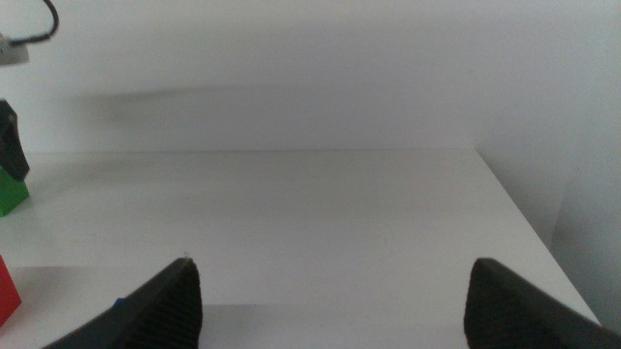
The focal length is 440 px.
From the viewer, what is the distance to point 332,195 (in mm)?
549

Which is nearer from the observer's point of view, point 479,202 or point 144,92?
point 479,202

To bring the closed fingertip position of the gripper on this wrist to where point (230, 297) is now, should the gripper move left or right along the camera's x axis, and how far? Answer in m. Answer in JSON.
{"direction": "left", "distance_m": 0.076}

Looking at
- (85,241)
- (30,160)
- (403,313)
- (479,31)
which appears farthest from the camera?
(30,160)

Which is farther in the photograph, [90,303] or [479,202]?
[479,202]

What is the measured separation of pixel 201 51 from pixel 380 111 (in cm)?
27.2

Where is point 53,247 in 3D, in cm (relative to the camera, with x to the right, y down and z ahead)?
(-26.4, 7.6, 45.3)

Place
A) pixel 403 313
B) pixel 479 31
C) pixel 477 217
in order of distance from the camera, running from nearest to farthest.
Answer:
pixel 403 313 → pixel 477 217 → pixel 479 31

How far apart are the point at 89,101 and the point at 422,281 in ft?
1.77

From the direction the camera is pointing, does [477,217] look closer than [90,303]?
No

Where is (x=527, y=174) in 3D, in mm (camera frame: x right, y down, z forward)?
(341, 1, 696)

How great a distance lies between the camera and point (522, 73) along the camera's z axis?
0.62m

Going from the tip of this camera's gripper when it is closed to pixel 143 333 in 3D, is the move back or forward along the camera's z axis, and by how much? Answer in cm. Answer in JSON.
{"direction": "back", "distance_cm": 3.4}

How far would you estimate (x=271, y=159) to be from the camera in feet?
2.12

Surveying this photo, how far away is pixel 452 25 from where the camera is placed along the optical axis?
0.60m

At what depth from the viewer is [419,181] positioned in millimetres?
579

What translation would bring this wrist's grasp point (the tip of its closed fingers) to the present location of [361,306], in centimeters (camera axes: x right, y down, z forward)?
(3.6, 8.2, 25.5)

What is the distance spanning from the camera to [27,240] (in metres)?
0.46

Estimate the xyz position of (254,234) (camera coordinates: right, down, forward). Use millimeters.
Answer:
(-60, 65, 472)

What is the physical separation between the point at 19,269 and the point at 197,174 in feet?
0.78

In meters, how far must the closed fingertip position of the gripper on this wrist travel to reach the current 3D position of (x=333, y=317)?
0.26

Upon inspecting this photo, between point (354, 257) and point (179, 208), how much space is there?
0.22 m

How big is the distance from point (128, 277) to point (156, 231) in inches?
3.04

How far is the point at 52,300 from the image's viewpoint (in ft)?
1.25

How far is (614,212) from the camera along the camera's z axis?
575mm

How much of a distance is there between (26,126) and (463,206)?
64.5 cm

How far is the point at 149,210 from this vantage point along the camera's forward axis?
0.52 metres
